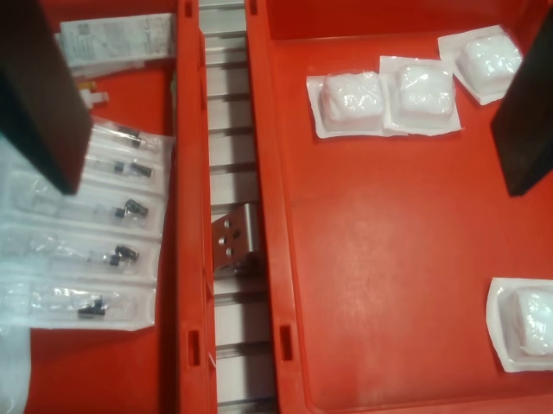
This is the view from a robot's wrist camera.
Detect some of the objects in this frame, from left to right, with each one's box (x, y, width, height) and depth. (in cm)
- white paper packet: [0, 326, 31, 88]; 37.8 cm
- red plastic bin: [26, 0, 191, 414]; 38.2 cm
- white paper packet: [60, 13, 115, 54]; 49.6 cm
- small white plastic connector: [80, 89, 29, 21]; 48.5 cm
- perforated metal bracket: [212, 204, 50, 73]; 40.0 cm
- red plastic bin: [245, 0, 308, 414]; 42.8 cm
- white paper packet: [306, 76, 96, 63]; 50.5 cm
- white gauze pack: [307, 72, 81, 67]; 46.3 cm
- white gauze pack: [380, 56, 81, 80]; 47.0 cm
- white gauze pack: [438, 26, 84, 79]; 49.3 cm
- white gauze pack: [486, 278, 67, 94]; 38.3 cm

